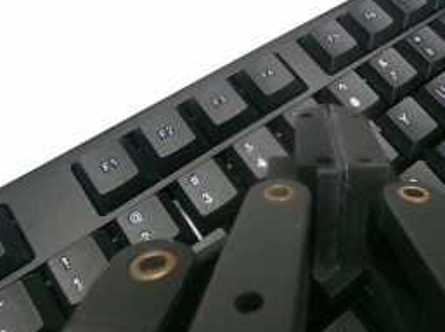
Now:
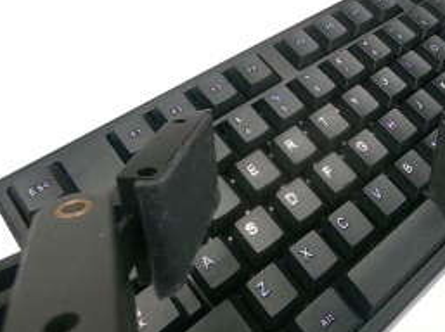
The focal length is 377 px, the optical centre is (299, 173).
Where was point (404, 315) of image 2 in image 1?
out of view
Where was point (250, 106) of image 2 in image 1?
[264, 126]
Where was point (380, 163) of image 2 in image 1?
hidden
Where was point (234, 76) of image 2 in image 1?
[244, 84]
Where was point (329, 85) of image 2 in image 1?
[371, 97]
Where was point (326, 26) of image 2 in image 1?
[366, 15]
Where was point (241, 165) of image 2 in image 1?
hidden
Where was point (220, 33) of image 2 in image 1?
[229, 22]
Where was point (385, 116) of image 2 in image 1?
out of view
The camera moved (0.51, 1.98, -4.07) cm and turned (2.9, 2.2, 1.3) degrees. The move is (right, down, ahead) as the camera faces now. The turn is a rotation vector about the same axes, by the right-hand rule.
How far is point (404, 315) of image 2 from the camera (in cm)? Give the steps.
Same point in image 1: out of view, so can't triangulate
Depth by eye ≈ 14.6 cm
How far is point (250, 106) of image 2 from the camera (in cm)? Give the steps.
Same point in image 1: (264, 126)
Lens distortion: small
With the camera's turn undone = (264, 126) rotated by (-2.9, -2.2, -1.3) degrees = (249, 146)
Shift in y = 146 − 106 = 40 px
Pixels from centre = 146 − 173 = -27 px
Depth = (focal length × move down − pixels from centre × move ahead) / shift = (377 × 1.98 − (-27) × (-4.07)) / 40 = (746.46 − 109.89) / 40 = 636.57 / 40 = 15.9 cm
